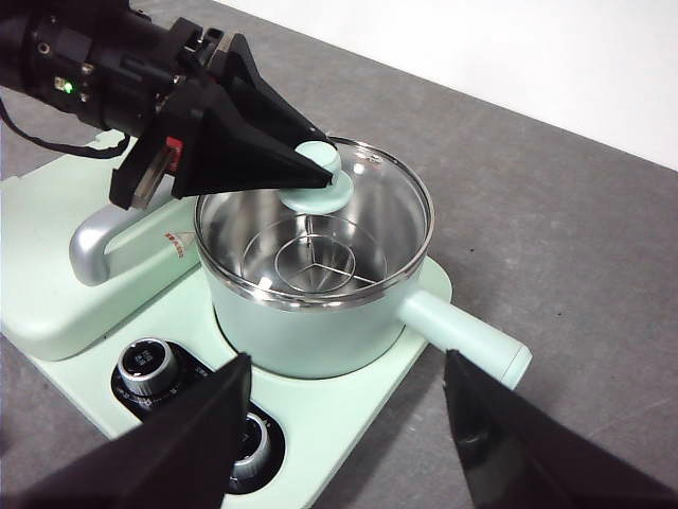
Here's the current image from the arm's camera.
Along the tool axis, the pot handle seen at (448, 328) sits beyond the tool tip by six inches.
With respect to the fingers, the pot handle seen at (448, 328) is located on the right.
